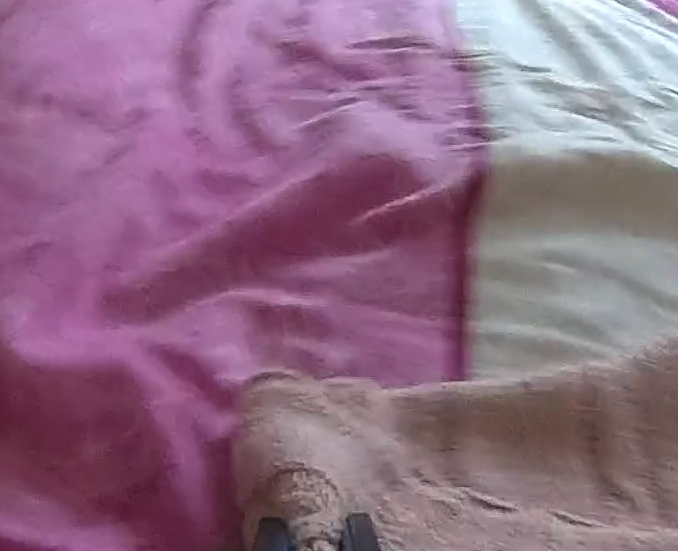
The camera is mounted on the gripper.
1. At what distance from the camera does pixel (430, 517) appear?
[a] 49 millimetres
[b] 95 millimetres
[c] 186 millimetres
c
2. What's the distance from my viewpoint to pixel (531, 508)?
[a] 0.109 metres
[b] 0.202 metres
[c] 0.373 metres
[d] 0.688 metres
b
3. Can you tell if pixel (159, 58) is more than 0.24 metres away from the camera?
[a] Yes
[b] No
a
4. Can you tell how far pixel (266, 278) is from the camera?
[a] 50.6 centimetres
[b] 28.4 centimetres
b
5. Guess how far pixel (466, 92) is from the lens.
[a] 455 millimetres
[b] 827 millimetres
a
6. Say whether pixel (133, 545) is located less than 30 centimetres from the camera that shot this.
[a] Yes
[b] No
a
